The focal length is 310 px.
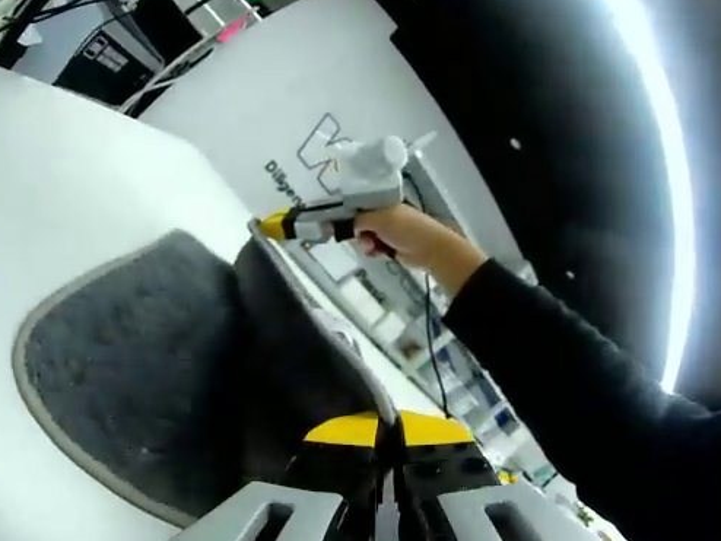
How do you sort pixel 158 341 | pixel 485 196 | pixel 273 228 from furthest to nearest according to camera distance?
1. pixel 485 196
2. pixel 273 228
3. pixel 158 341

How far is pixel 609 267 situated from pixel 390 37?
3099mm

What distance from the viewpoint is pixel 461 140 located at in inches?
111.96

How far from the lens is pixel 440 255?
1.039 ft

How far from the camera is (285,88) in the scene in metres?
2.226

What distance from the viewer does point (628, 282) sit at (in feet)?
7.289

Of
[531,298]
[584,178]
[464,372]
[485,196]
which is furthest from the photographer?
[464,372]

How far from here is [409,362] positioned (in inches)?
104.13

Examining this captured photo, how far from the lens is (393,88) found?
2494mm

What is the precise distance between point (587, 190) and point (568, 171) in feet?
0.779

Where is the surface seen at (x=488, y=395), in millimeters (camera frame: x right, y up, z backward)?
(1757, -1755, -3811)

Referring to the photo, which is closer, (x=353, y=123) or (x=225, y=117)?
(x=225, y=117)

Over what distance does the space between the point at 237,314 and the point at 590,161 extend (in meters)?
2.664

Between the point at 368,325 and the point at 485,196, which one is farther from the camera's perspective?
the point at 485,196

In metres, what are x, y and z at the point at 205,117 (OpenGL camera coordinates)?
(-1.284, 1.238, -2.076)

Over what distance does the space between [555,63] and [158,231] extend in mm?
2471

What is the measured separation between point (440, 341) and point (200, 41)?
10.617ft

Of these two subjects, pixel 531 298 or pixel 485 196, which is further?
pixel 485 196

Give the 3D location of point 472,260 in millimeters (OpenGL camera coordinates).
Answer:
(114, 11, -304)

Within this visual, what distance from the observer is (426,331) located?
330.9 cm

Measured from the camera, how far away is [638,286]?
212.3cm

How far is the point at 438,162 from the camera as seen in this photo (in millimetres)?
2839

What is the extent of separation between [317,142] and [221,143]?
829 millimetres
